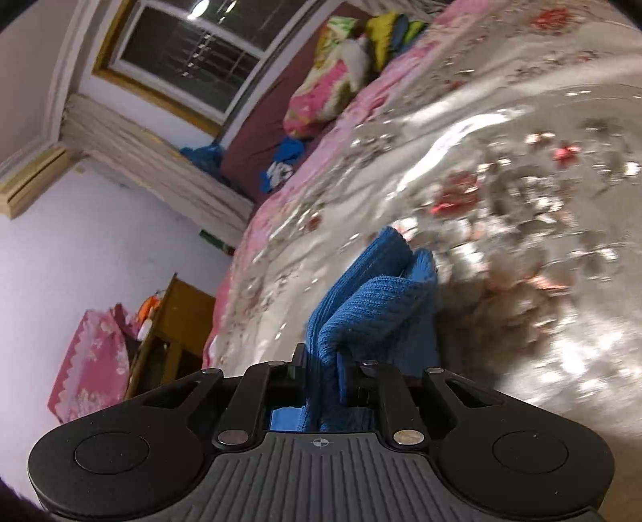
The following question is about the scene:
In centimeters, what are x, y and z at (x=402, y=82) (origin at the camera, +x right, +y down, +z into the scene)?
(20.6, -50.2, 63.0)

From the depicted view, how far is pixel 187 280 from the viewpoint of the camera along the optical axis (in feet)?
6.997

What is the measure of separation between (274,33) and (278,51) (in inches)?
8.81

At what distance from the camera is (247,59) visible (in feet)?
5.792

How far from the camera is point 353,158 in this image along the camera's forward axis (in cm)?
62.2

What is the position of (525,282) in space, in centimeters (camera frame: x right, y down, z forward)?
(16.4, 0.3, 20.1)

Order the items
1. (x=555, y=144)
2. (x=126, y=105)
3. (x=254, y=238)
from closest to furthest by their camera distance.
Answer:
(x=555, y=144), (x=254, y=238), (x=126, y=105)

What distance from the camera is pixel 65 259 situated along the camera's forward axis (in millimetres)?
1504

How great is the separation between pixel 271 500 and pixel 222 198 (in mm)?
2352

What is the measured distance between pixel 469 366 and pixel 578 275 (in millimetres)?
113

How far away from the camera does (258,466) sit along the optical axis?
4.9 centimetres

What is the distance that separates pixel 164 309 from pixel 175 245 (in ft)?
3.255

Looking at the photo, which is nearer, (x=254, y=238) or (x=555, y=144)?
(x=555, y=144)

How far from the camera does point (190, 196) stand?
2.113 metres

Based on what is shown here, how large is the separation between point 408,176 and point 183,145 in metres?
2.292

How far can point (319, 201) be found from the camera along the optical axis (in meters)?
0.670

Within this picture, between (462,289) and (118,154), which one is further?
(118,154)

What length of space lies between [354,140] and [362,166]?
158 mm

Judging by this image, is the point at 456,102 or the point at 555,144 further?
the point at 456,102

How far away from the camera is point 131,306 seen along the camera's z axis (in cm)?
172.2

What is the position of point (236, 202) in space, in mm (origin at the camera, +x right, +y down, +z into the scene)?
(-665, -587, 2208)

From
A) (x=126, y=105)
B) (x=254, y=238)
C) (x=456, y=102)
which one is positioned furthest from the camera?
(x=126, y=105)

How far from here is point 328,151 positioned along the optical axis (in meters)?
0.874
